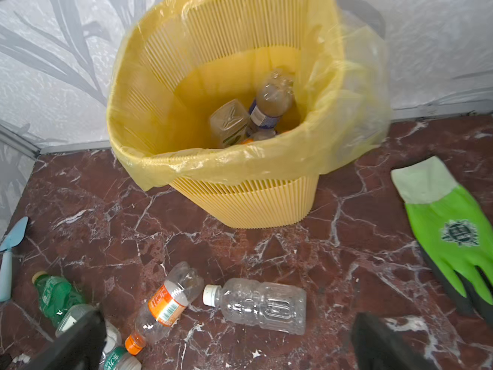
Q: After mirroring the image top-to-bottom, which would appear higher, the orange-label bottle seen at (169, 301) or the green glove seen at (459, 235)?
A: the orange-label bottle
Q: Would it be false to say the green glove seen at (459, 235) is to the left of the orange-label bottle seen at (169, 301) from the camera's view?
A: yes
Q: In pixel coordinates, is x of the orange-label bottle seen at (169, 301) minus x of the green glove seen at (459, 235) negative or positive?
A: negative
